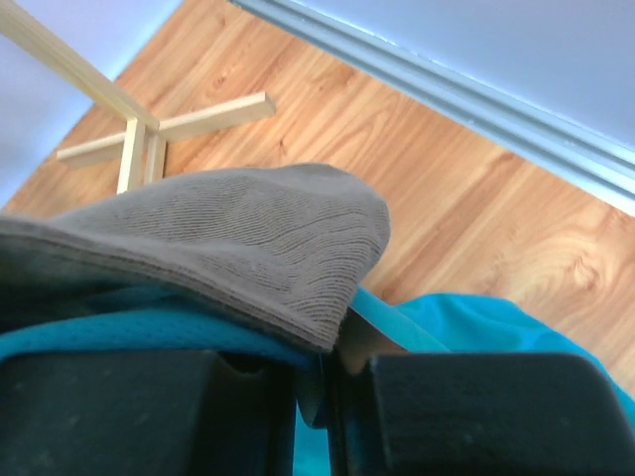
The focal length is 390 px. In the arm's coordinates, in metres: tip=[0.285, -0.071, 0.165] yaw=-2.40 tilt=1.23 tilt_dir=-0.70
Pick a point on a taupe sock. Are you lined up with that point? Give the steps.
Taupe sock: pixel (229, 239)
Where the gripper would land if it went straight down: (310, 288)
Offset right in the image ≈ -0.001 m
Offset up in the image ≈ 0.001 m
Image right, in the arm's axes = (cos(yaw), sin(yaw)) = (cos(-2.40), sin(-2.40)) = (-0.737, -0.675)
Image up, in the arm's axes = (-sin(yaw), cos(yaw)) = (0.675, -0.737)
Move = offset right × image right + offset up × image up = -0.001 × (-0.737, -0.675) + 0.001 × (0.675, -0.737) = (0.001, 0.000) m
Target = tip + move = (0.285, -0.071) + (0.001, 0.000) = (0.286, -0.071) m
Length of the move = √(0.001² + 0.000²) = 0.001 m
Lined up (within 0.02 m)? 0.001 < 0.02, so yes
